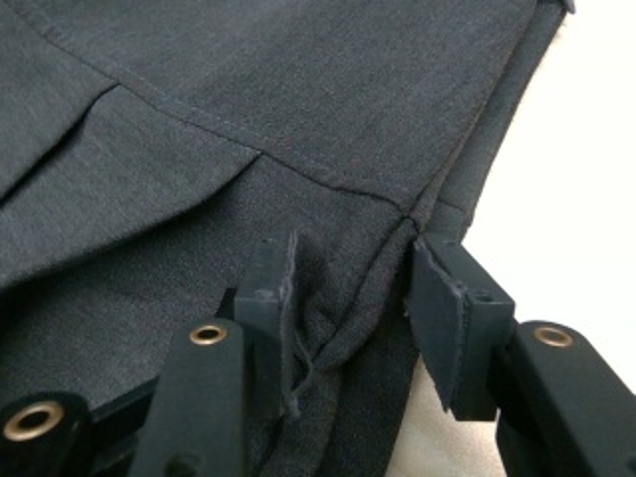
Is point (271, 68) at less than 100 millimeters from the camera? no
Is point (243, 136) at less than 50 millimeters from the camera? no
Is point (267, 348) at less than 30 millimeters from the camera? no
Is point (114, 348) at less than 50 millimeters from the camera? no
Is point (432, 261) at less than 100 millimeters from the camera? yes
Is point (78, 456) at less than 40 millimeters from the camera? no
